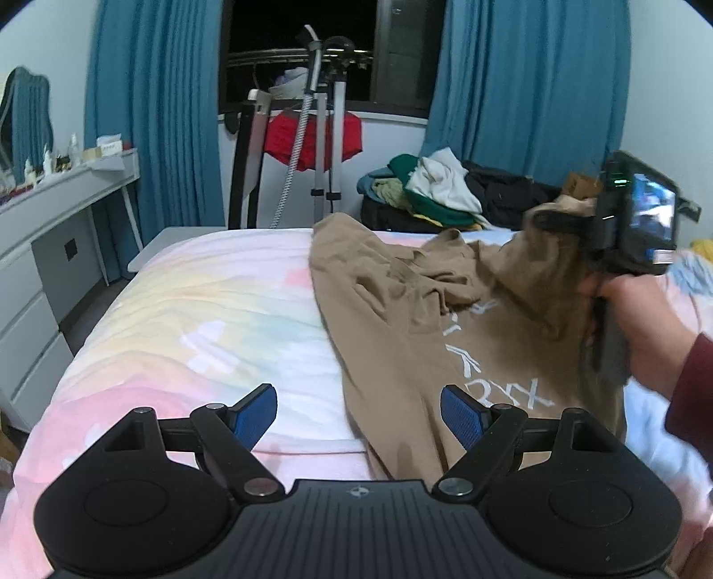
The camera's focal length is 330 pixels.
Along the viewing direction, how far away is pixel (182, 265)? 0.442 metres
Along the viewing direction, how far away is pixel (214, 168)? 1.428 metres
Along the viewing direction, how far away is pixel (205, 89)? 1.193 metres
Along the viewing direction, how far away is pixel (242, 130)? 0.771 metres
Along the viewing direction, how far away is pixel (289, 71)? 1.600 metres
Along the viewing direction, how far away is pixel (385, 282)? 0.396 metres
